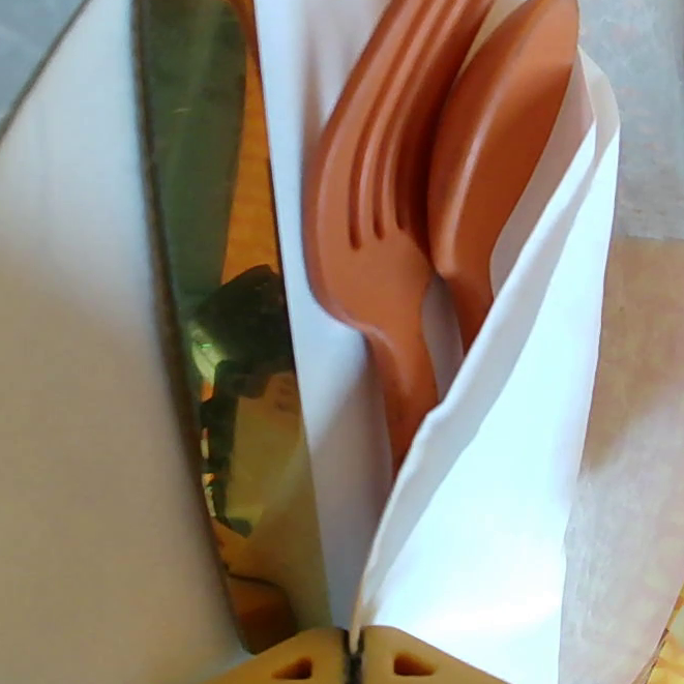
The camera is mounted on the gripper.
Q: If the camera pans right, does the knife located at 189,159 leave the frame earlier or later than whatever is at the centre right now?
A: earlier
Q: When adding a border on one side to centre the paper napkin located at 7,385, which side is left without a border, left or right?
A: right
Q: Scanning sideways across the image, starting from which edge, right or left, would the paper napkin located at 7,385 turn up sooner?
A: left
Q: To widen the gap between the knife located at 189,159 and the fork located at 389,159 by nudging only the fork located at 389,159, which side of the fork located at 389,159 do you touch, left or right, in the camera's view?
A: left
